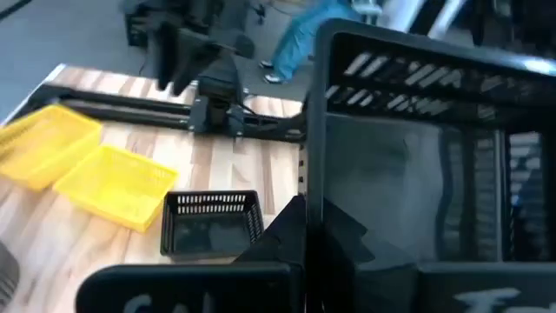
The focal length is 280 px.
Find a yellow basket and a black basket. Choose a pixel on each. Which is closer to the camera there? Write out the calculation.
Yellow basket: pixel (118, 183), depth ≈ 51.3 cm
Black basket: pixel (358, 89), depth ≈ 14.5 cm
Compare the depths: 14.5 < 51.3
Closer: black basket
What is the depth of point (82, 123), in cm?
54.4
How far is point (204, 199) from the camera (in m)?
0.490
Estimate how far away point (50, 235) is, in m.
0.424
